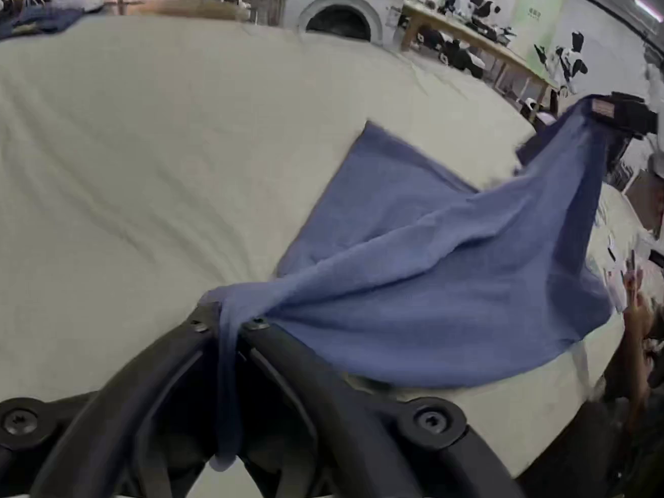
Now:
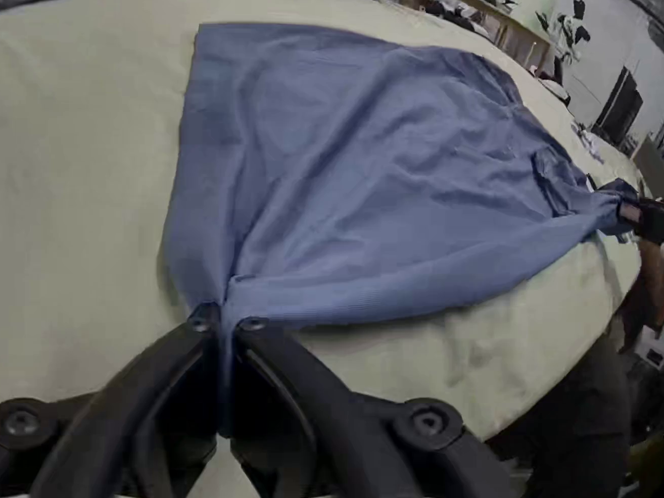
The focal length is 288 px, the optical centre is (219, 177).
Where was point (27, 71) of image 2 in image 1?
[17, 154]
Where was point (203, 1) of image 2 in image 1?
[208, 56]
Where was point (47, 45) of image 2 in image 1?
[38, 113]
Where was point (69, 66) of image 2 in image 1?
[62, 155]
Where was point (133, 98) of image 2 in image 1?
[134, 221]
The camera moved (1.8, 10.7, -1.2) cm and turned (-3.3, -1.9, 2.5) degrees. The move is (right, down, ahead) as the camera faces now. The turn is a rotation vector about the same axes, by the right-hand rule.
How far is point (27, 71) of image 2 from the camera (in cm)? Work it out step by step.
In image 1: (17, 154)
Lens distortion: too large to triangulate
Depth ≈ 31.4 cm
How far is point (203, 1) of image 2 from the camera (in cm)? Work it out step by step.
In image 1: (208, 56)
Lens distortion: too large to triangulate
Depth ≈ 55.4 cm
